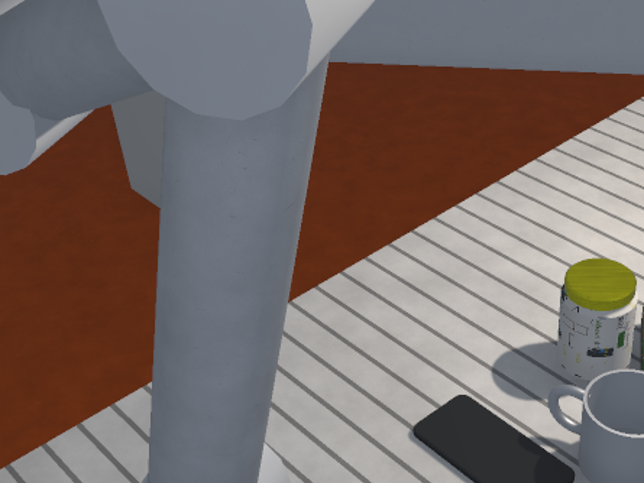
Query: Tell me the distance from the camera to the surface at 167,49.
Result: 0.457 m
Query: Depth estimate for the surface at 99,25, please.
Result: 0.538 m
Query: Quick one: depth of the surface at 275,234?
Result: 0.547 m
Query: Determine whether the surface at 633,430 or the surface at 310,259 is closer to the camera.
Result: The surface at 633,430
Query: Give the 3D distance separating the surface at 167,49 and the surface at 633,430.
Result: 0.649 m
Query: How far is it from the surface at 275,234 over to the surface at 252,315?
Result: 0.059 m
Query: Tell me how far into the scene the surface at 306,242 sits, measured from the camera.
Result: 2.687 m
